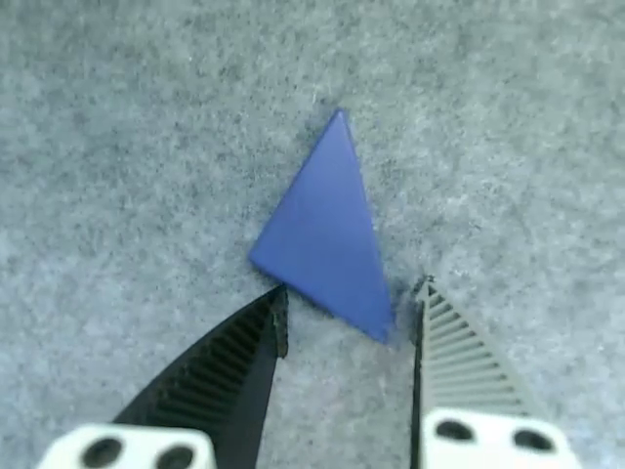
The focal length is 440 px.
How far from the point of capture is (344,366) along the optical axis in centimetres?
13.1

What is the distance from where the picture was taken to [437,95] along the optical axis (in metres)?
0.121

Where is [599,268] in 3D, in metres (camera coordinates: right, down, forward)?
(0.079, 0.009, 0.122)

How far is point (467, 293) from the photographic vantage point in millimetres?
126

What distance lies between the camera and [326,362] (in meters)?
0.132

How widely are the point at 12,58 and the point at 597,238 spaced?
17.4 centimetres

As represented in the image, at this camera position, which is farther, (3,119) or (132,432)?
(3,119)

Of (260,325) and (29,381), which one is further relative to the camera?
(29,381)

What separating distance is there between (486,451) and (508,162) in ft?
0.258

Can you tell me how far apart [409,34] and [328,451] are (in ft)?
0.404

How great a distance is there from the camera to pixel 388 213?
4.96 inches

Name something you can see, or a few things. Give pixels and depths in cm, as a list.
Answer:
- dark blue triangle [327, 230]: 12.6 cm

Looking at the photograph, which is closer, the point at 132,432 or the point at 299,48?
the point at 132,432

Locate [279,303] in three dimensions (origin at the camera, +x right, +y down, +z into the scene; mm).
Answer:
(-9, 19, 120)

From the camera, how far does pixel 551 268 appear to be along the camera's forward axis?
123 millimetres

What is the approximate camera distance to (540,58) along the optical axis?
0.385 ft

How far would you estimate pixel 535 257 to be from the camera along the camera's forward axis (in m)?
0.123

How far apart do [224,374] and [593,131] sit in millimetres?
113
